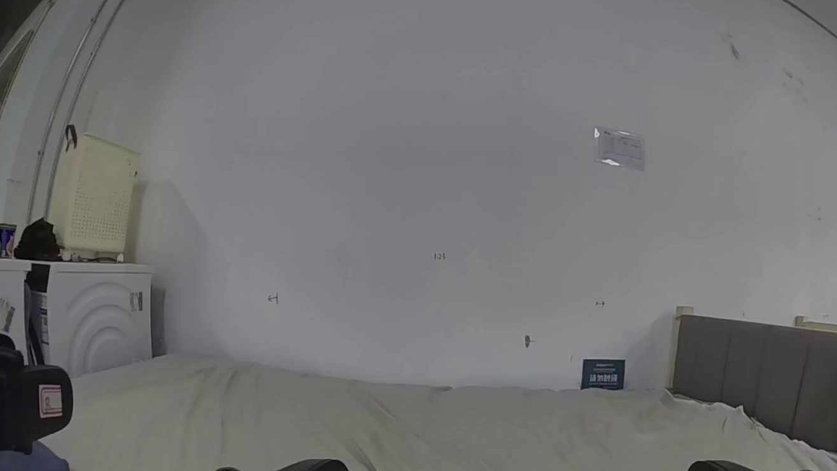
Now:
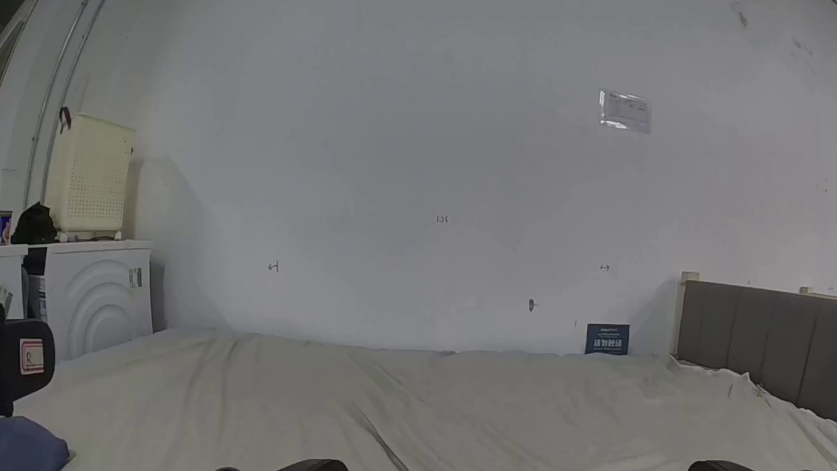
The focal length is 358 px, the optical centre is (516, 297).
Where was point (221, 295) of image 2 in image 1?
[221, 324]
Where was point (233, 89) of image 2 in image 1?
[236, 119]
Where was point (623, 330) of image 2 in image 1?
[619, 365]
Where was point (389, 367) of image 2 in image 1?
[386, 402]
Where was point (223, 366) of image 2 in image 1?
[222, 395]
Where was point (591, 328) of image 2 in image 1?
[587, 363]
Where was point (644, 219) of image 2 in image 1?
[639, 255]
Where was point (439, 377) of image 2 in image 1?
[435, 412]
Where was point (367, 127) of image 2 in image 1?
[367, 163]
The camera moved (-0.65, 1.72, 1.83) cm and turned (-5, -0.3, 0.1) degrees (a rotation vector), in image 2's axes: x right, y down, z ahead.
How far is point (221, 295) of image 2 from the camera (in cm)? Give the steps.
Match in image 1: (221, 324)
Lens distortion: too large to triangulate
Depth by eye ≈ 111.3 cm
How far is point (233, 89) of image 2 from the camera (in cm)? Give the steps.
Match in image 1: (236, 119)
Lens distortion: too large to triangulate
Depth by eye ≈ 101.7 cm
